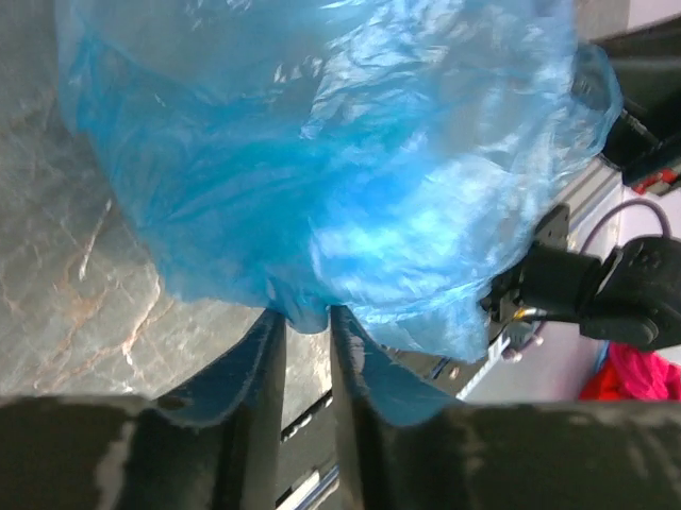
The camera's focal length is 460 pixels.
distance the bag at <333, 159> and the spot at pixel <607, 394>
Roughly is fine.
approximately 777 mm
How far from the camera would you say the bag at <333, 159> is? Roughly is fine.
approximately 131 mm
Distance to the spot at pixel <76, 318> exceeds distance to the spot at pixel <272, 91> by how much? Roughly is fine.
approximately 48 mm
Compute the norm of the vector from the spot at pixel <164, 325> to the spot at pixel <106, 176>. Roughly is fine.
approximately 72 mm
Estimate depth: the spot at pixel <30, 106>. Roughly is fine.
approximately 151 mm
